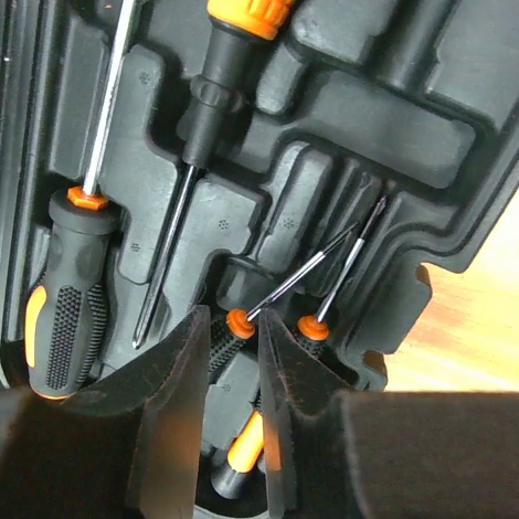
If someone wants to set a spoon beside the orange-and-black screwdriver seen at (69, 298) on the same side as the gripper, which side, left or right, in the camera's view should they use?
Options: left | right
right
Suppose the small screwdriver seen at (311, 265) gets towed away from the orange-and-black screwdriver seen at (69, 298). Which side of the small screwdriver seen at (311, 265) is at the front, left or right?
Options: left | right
right
